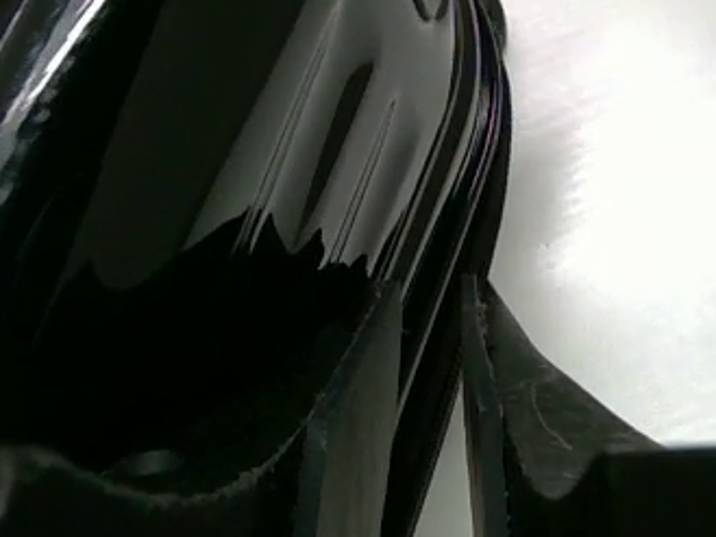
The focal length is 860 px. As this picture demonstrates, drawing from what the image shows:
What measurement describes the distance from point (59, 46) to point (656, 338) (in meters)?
0.230

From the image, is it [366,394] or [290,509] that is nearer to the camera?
[290,509]

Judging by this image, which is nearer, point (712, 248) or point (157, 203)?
point (157, 203)

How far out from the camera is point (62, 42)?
93 mm

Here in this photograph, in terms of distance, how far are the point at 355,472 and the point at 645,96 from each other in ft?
0.777

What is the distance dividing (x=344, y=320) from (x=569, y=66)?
0.696 feet

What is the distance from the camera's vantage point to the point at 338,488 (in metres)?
0.085

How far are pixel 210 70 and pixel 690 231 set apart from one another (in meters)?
0.222

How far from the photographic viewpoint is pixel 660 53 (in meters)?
0.297

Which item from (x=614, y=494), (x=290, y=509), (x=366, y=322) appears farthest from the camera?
(x=366, y=322)

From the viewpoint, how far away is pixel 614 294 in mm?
284

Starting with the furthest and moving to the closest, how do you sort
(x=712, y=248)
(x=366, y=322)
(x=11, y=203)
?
(x=712, y=248) > (x=366, y=322) > (x=11, y=203)

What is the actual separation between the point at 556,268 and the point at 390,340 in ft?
0.542

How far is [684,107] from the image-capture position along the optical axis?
0.953ft

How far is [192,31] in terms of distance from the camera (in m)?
0.099

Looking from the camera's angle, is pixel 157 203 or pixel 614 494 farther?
pixel 157 203

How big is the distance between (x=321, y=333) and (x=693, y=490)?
88 millimetres

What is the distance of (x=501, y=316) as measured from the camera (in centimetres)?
12.4

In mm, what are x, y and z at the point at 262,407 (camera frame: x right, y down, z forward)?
(-10, 15, 94)

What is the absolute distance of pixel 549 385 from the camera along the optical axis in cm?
9.7

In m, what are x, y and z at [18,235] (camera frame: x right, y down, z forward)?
(-0.035, -0.004, 0.094)

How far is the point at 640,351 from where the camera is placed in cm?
27.8

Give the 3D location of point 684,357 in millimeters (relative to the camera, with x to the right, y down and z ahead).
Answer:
(106, 29, 274)
